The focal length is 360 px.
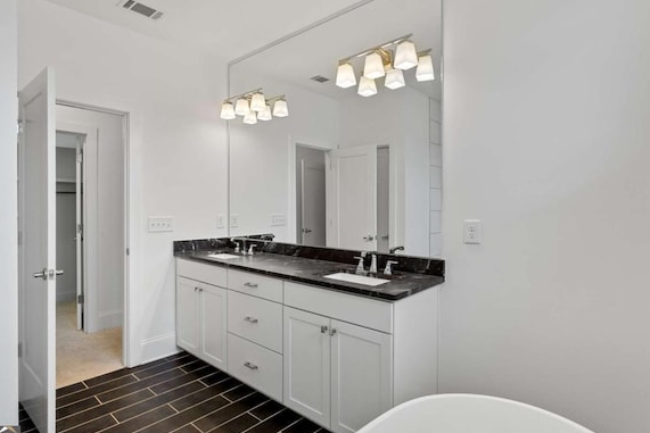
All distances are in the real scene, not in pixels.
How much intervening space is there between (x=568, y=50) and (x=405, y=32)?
90 centimetres

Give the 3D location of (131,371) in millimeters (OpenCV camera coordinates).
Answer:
(-1489, 1188, 2762)

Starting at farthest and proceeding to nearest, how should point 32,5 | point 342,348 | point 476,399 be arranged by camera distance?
point 32,5 > point 342,348 > point 476,399

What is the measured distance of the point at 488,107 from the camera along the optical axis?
1.91m

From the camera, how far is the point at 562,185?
5.64 ft

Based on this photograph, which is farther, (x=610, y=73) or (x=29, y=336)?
(x=29, y=336)

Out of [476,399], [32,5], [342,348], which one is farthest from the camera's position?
[32,5]

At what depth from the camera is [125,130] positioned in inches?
110

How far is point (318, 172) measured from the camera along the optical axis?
2835 mm

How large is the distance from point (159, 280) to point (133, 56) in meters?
1.82

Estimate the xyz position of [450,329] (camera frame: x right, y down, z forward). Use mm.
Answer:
(695, 626, 2062)

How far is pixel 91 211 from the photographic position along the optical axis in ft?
11.7

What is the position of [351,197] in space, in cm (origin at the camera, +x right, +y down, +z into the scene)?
(19, -14, 262)

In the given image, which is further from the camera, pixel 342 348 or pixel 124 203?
pixel 124 203

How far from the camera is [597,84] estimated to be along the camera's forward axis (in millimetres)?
1629

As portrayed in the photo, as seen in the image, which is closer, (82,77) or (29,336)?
(29,336)

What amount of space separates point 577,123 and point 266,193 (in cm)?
229

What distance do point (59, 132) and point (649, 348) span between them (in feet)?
14.8

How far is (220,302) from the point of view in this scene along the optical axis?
2.63m

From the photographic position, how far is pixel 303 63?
289 cm

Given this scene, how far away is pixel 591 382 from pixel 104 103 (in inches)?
133

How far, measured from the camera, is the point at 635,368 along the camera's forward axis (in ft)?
5.22

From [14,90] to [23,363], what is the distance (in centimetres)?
170
